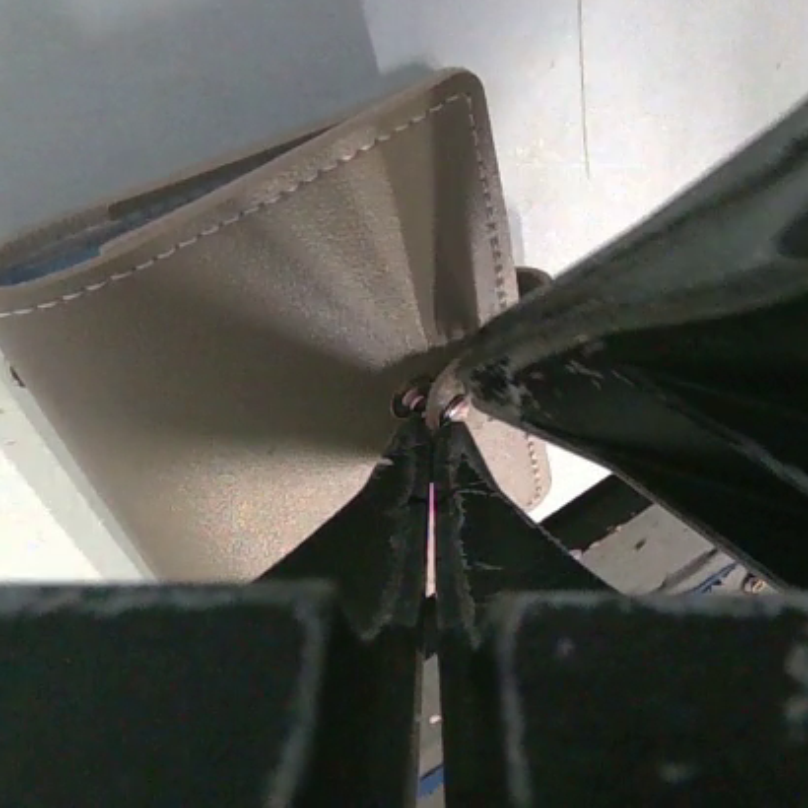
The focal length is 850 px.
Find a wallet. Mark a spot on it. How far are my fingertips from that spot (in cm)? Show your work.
Where the fingertips would meet: at (434, 445), depth: about 14.9 cm
Wallet: at (219, 314), depth: about 11.8 cm
Forward = object depth - fingertip depth = 11.8 - 14.9 = -3.1 cm
Right of the fingertips: about -3.0 cm
Down from the fingertips: about -2.2 cm
Straight-line distance = sqrt(forward^2 + right^2 + down^2) = sqrt((-3.1)^2 + (-3.0)^2 + (-2.2)^2) = 4.8 cm
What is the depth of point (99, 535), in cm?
14.6
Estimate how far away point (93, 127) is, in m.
0.11
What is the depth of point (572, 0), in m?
0.14
